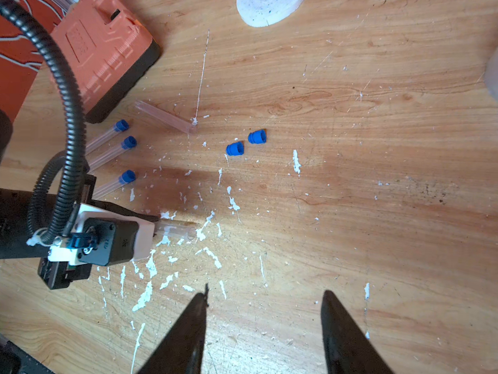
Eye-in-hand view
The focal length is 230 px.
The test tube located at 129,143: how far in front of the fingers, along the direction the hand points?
~11.3 in

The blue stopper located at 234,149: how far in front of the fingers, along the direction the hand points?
~8.4 in

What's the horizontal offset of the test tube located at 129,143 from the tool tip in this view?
left 8.7 in

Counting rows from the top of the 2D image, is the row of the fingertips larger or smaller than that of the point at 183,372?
smaller

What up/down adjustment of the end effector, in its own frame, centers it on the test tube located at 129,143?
down 1.5 in

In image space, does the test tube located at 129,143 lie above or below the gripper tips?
above

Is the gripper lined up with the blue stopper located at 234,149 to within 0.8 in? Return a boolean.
false

